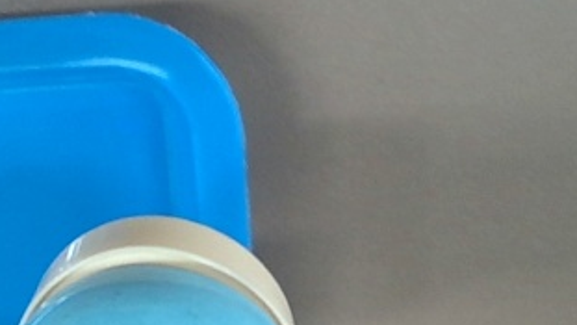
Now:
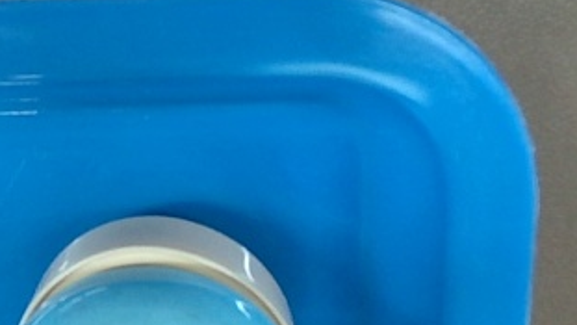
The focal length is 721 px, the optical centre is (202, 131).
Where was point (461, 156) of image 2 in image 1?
[196, 112]
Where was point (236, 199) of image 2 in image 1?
[87, 148]
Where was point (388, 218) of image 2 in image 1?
[182, 155]
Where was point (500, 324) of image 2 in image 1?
[232, 214]
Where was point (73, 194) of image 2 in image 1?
out of view
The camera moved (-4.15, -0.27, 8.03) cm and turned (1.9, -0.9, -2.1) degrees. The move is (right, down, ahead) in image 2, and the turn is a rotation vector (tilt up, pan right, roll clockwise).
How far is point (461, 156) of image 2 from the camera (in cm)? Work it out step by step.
In image 1: (196, 112)
Lens distortion: small
With the camera's turn undone = (196, 112) rotated by (-1.9, 0.9, 2.1) degrees = (208, 136)
Shift in x = 208 − 461 = -253 px
Pixels from centre = 208 − 202 = 6 px
Depth = (focal length × move right − pixels from centre × move ahead) / shift = (721 × (-4.15) − 6 × 8.03) / (-253) = (-2992.15 − 48.18) / (-253) = -3040.33 / (-253) = 12.0 cm
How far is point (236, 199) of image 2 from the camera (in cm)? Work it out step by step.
In image 1: (87, 148)
Lens distortion: small
With the camera's turn undone = (87, 148) rotated by (-1.9, 0.9, 2.1) degrees = (97, 168)
Shift in x = 97 − 236 = -139 px
Pixels from centre = 97 − 202 = -105 px
Depth = (focal length × move right − pixels from centre × move ahead) / shift = (721 × (-4.15) − (-105) × 8.03) / (-139) = (-2992.15 − (-843.15)) / (-139) = -2149 / (-139) = 15.5 cm
